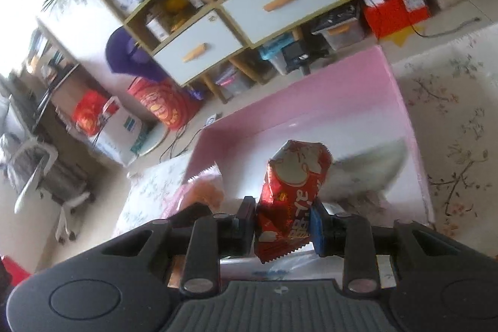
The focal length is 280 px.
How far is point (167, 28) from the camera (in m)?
0.997
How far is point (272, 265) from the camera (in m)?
0.180
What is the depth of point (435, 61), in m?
0.260
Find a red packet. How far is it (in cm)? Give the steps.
Pixel: (297, 170)
Edge pixels: (273, 259), (305, 142)
Apparent span = √((305 − 273)² + (259 − 142)²) = 121 px
Physical span ≈ 5.8 cm
Distance from the camera = focal length × physical span ÷ apparent span = 280 × 5.8 ÷ 121 = 13.4 cm
